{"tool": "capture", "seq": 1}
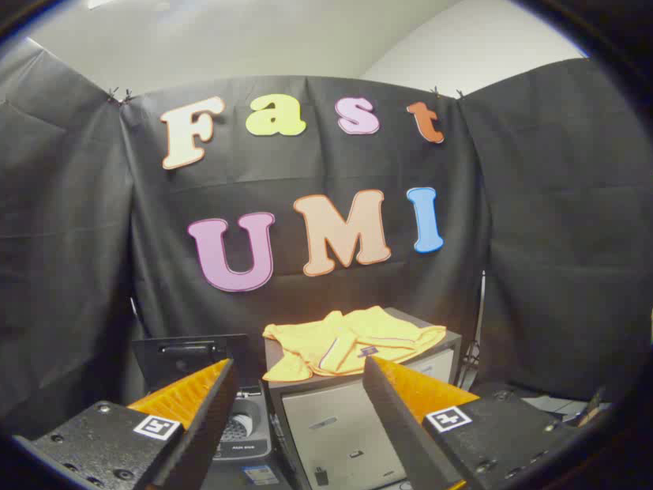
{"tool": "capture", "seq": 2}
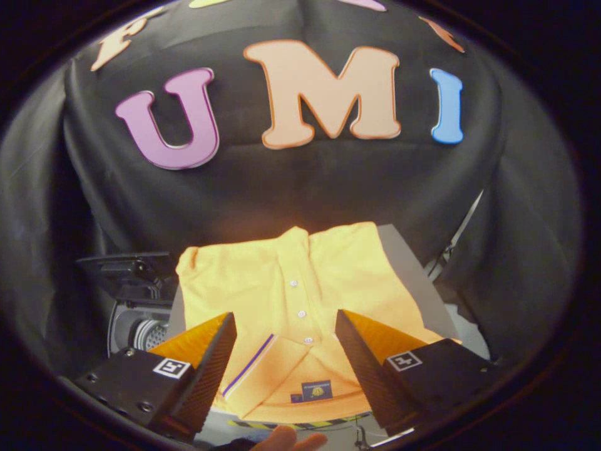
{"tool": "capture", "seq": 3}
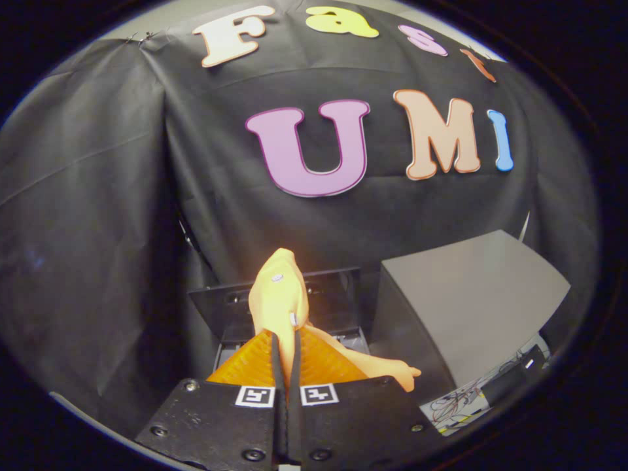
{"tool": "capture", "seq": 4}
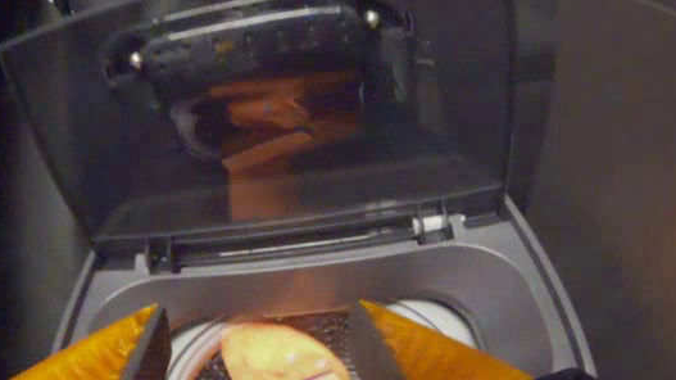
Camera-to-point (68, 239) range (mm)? 325 mm, roughly.
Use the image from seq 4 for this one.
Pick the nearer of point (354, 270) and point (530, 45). Point (354, 270) is in front.
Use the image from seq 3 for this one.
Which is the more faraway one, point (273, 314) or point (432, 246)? The farther one is point (432, 246).
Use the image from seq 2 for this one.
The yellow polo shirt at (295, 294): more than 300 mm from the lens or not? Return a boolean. False
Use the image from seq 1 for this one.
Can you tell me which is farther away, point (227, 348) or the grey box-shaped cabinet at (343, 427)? Point (227, 348), I'd say.
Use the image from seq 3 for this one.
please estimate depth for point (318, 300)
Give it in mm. 399 mm, roughly.
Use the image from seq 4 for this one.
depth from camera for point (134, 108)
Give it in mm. Roughly 240 mm.
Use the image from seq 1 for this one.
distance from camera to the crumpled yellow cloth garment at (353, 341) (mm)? It's about 410 mm away.
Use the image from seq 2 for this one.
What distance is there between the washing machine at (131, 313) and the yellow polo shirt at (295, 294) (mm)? I'd say 532 mm.
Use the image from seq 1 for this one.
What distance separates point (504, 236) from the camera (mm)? 992 mm from the camera.
